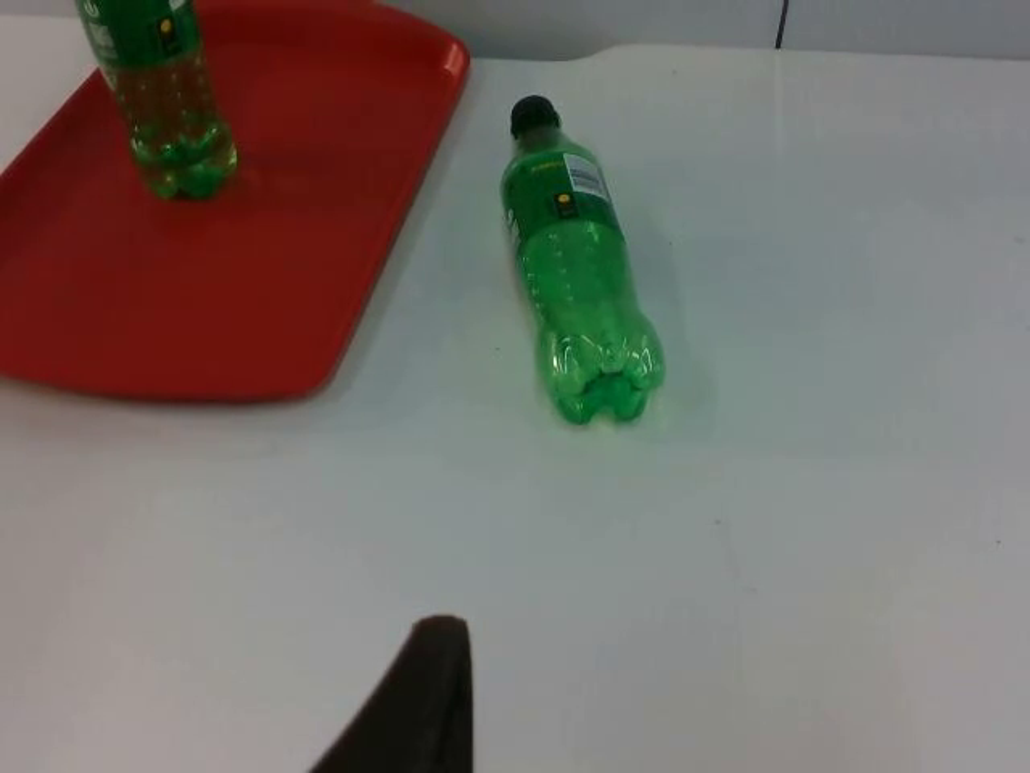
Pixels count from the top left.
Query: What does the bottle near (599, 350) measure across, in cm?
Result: 5.6 centimetres
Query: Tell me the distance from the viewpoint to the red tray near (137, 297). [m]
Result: 0.560 metres
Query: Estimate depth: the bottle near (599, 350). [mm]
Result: 466 millimetres
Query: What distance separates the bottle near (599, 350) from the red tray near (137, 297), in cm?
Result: 27.4 centimetres
